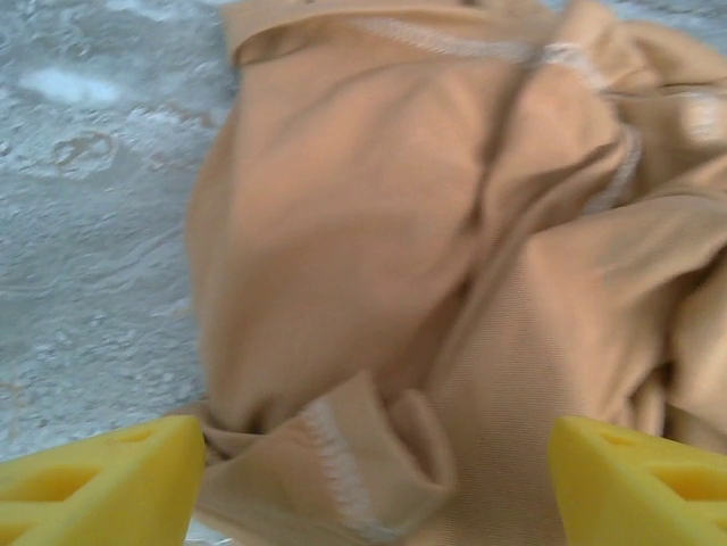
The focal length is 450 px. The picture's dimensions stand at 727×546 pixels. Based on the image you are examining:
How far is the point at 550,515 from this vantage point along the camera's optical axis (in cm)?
9.8

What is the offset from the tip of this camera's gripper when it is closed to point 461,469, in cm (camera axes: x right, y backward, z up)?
(2.0, -1.0, -1.0)

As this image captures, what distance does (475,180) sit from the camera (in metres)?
0.125

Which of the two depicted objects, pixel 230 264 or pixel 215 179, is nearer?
pixel 230 264

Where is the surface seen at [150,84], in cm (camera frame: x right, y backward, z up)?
(-8.3, -16.7, 7.1)

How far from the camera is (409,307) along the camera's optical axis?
0.387 ft

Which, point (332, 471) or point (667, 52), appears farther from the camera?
point (667, 52)

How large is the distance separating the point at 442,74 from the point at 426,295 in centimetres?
6.7

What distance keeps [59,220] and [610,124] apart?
18.3 cm

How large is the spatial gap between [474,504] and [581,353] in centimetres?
4.4

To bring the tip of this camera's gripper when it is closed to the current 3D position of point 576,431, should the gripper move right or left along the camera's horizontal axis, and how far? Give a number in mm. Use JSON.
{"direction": "right", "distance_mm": 37}

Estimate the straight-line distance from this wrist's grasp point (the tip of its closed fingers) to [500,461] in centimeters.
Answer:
3.1

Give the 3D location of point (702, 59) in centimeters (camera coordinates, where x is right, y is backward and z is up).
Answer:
(10.2, -13.5, 6.5)

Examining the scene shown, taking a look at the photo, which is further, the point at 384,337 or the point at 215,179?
the point at 215,179

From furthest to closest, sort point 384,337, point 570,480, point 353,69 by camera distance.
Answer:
point 353,69
point 384,337
point 570,480

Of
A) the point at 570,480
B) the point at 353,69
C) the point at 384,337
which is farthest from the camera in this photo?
the point at 353,69

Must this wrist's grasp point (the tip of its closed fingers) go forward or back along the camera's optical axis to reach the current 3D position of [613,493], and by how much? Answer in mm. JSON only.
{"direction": "back", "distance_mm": 23}

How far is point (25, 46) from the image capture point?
161 mm

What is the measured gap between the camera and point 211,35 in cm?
17.3

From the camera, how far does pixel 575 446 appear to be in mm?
82

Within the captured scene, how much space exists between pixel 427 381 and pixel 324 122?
0.260 ft

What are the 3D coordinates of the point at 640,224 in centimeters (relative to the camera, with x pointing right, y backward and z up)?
(6.6, -10.7, 1.2)

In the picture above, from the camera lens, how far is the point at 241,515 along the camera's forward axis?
103 mm

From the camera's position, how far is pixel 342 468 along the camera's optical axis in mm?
88

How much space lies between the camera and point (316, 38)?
0.148 metres

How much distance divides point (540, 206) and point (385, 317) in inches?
2.00

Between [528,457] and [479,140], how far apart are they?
8.4cm
